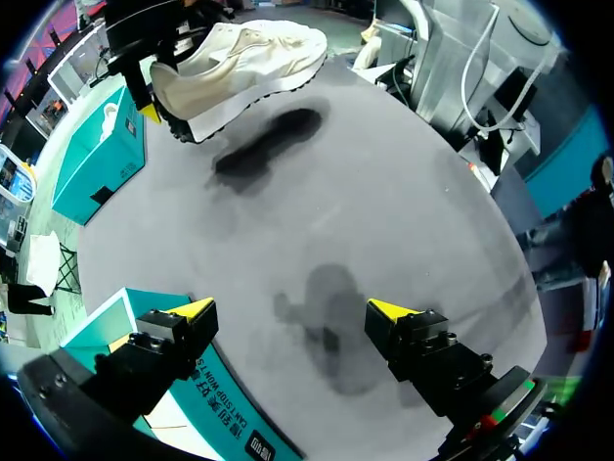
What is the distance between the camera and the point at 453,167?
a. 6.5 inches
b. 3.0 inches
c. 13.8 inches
c
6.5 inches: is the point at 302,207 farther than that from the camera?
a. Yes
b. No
a
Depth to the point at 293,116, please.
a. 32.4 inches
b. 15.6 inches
b
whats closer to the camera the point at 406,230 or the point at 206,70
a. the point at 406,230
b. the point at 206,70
b
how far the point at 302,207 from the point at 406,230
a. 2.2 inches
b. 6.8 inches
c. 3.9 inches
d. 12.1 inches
b
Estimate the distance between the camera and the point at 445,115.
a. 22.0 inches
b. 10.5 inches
a
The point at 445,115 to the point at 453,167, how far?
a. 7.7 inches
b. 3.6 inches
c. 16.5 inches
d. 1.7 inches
c
